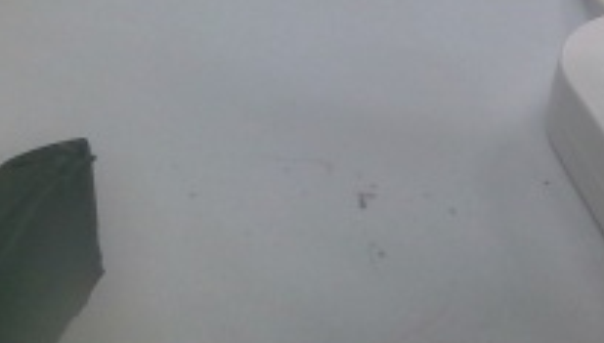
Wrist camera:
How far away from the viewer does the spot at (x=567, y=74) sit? 0.216 metres
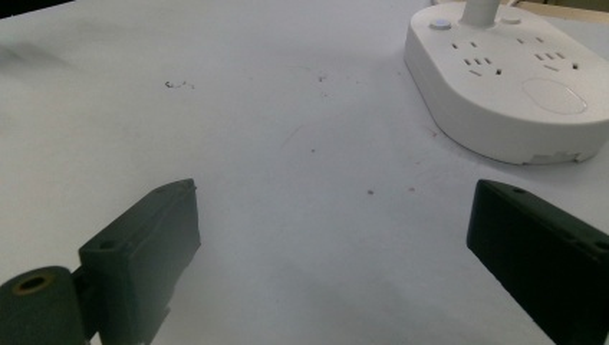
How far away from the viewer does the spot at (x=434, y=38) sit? 0.225 metres
